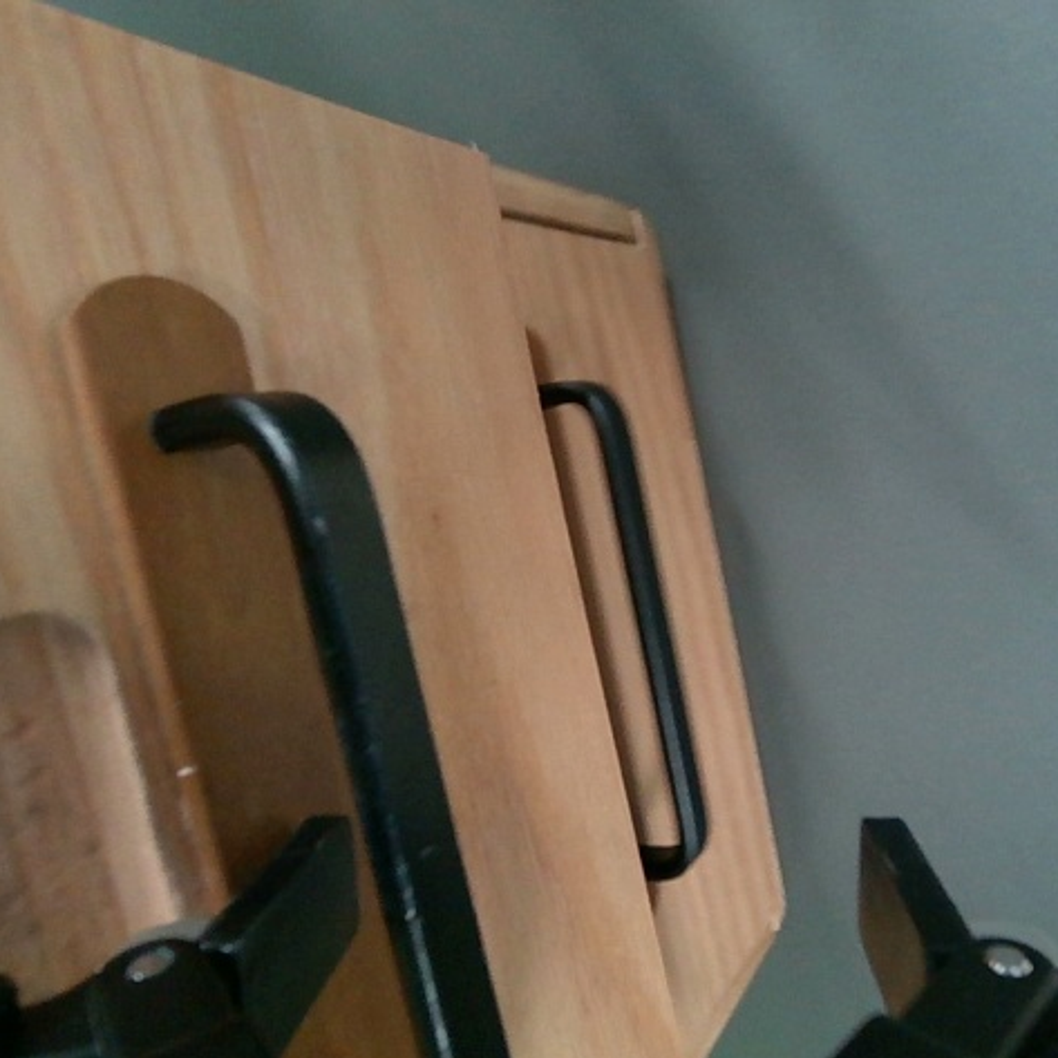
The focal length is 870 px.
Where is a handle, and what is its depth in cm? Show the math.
Pixel: (298, 441)
Edges: (234, 395), (489, 974)
Size in pixels = √((489 − 234)² + (974 − 395)²) = 633 px
Real size ≈ 10.3 cm
Distance = focal length × real size ÷ size in pixels = 870 × 10.3 ÷ 633 = 14.2 cm
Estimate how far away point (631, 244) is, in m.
0.37
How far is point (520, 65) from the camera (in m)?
0.40
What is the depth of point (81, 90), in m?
0.15
